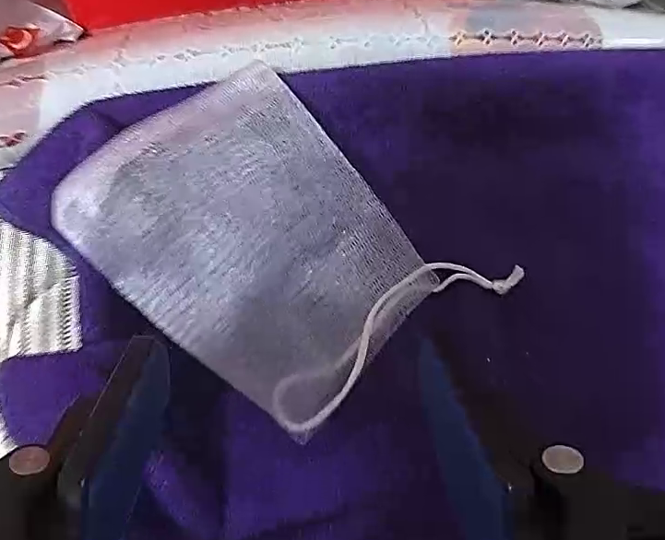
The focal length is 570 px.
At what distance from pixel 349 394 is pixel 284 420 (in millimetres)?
23

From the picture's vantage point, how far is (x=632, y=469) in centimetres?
17.4

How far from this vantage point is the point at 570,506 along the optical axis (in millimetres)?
70

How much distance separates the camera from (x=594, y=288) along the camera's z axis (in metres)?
0.205

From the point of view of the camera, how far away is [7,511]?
0.208 ft

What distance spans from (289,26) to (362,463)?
164 mm

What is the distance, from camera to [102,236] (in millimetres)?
159

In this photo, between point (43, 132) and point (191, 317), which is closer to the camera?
point (191, 317)

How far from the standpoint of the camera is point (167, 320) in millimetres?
161

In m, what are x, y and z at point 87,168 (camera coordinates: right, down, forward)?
(-0.076, -0.031, 0.163)

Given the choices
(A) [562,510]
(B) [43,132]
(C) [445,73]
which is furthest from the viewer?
(C) [445,73]

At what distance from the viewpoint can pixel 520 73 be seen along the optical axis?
21.6 cm

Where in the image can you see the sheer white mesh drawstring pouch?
(231, 229)

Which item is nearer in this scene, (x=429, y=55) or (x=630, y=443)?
(x=630, y=443)

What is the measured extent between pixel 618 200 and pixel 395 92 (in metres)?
0.109

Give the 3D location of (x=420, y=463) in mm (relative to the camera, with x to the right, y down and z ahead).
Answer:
(27, 60, 168)

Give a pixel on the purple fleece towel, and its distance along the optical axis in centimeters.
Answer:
[563,211], 21.8 centimeters

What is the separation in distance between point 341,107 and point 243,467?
0.127 m

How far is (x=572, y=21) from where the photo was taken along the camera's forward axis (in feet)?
0.761
